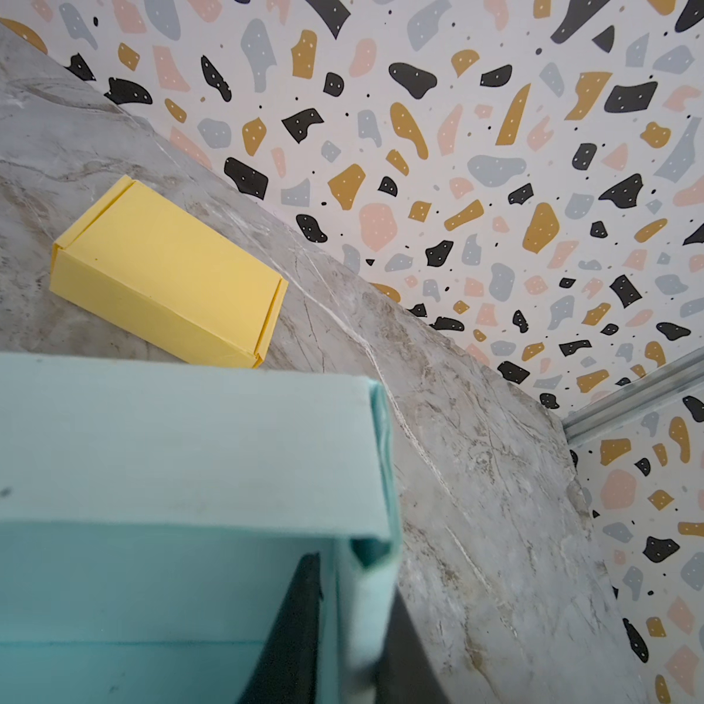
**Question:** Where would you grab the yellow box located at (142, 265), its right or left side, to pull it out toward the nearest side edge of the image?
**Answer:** left

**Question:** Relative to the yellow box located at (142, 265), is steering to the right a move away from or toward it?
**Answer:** away from

